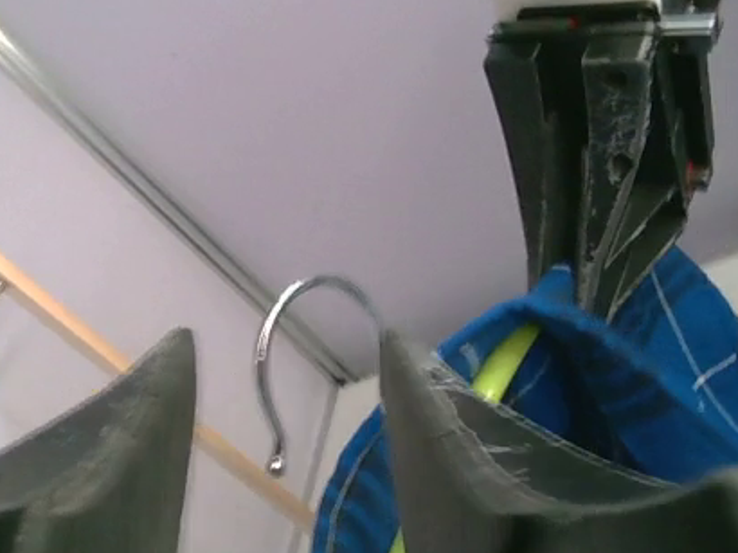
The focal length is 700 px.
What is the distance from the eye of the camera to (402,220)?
0.97 m

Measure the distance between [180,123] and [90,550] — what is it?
2.964 ft

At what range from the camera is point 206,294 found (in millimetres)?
1035

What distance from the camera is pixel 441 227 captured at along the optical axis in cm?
97.0

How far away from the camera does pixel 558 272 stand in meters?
0.29

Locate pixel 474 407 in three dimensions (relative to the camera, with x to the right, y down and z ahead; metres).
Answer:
(0.015, 0.019, 0.102)

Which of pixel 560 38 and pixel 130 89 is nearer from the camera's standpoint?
pixel 560 38

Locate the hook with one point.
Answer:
(263,344)

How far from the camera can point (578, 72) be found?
0.27 metres

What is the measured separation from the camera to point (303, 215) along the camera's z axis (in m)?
0.99

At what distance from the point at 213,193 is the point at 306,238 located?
150 millimetres

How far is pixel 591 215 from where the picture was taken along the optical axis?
274mm

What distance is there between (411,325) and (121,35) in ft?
1.95

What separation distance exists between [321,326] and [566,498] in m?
1.08

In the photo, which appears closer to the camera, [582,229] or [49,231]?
[582,229]

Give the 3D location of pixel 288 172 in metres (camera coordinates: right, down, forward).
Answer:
(-0.110, -0.142, 0.944)

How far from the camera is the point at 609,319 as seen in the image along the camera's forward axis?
295 mm

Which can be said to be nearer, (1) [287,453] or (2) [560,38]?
(2) [560,38]
